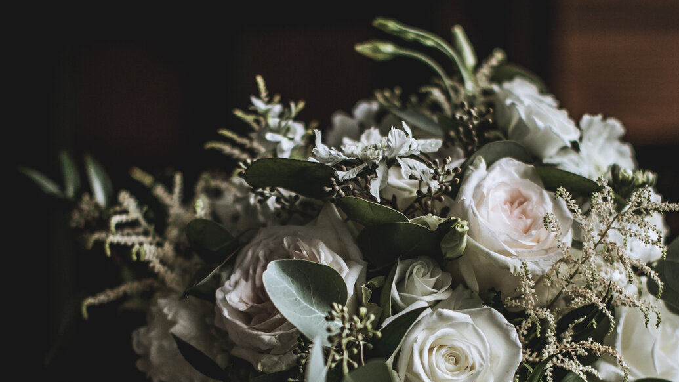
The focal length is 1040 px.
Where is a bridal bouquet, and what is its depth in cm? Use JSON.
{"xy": [417, 333], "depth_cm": 46.5}
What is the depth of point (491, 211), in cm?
49.0
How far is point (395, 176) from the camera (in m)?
0.506
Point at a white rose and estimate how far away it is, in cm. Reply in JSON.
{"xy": [250, 289], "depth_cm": 49.2}
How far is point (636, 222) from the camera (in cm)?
48.9
